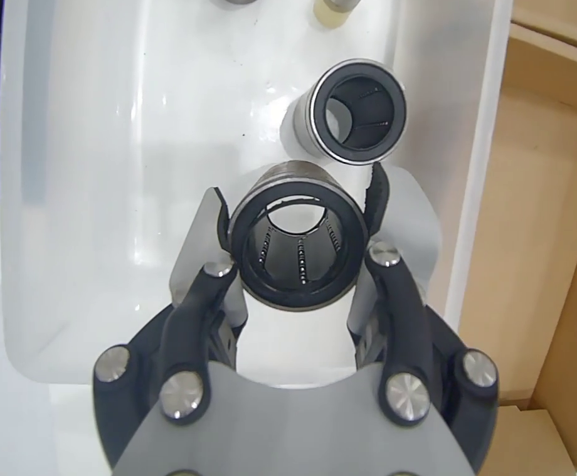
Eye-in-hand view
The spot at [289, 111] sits 0.200 m from the camera.
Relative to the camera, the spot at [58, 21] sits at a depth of 0.166 m.
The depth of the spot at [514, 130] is 0.216 m.
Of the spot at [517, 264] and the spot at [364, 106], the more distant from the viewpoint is the spot at [517, 264].
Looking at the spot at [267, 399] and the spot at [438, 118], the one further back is the spot at [438, 118].
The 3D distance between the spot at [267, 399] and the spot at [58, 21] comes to 0.235 m.
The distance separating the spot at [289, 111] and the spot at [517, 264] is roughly 0.240 m.
